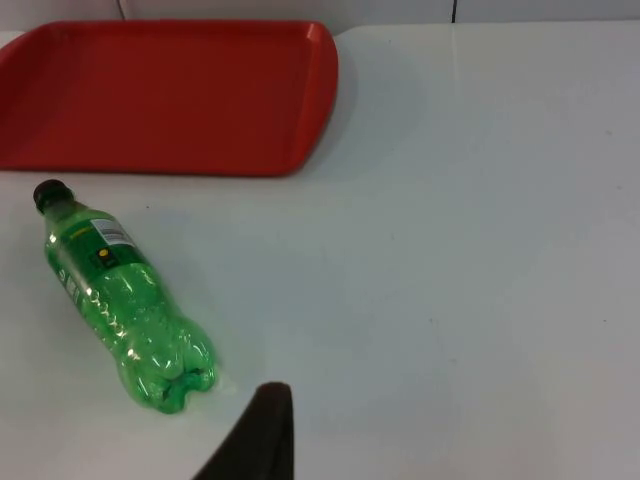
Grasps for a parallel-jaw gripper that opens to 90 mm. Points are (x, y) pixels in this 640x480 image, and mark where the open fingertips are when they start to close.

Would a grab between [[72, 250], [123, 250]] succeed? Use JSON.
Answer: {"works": false, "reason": "too_narrow"}

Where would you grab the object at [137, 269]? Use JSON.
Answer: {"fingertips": [[56, 305], [154, 251]]}

